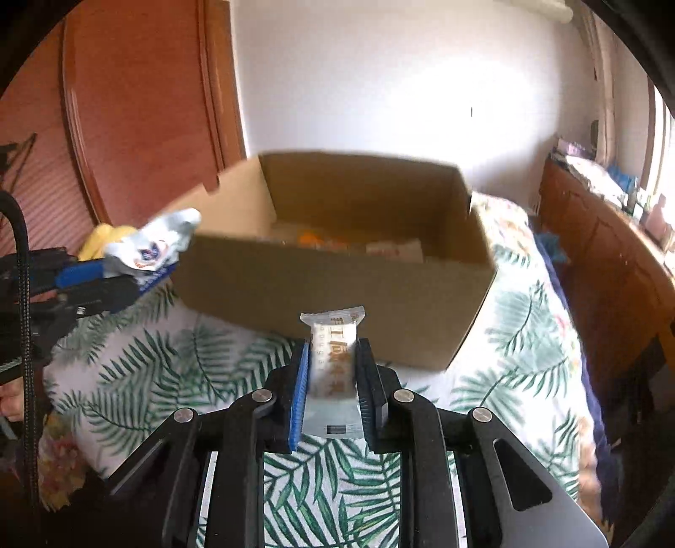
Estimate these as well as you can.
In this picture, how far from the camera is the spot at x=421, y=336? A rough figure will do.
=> about 0.19 meters
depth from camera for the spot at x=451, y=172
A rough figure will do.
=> about 0.30 meters
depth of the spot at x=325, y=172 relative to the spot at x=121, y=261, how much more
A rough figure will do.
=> about 0.27 meters
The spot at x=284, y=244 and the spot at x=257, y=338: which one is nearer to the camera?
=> the spot at x=284, y=244
